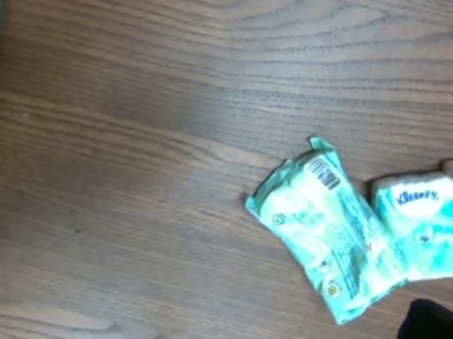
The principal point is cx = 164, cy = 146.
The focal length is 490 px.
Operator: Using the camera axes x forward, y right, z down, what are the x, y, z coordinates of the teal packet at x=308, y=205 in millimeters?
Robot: (358, 105, 42)
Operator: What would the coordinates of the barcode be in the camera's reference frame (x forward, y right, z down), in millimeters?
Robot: (356, 112, 16)
